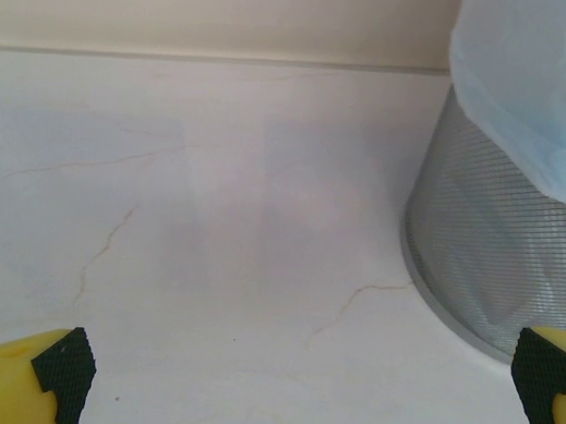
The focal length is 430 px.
Q1. Lateral shift needed to align the end effector with the white bag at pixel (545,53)?
Options: 90 millimetres left | 90 millimetres right
A1. 90 millimetres right

Q2. How far must I push the gripper forward so the fingertips line up with the white bag?
Options: 93 millimetres | 134 millimetres
A2. 93 millimetres

Q3. camera image wise should i go up or down to be aiming at the white bag
Options: up | down
A3. up

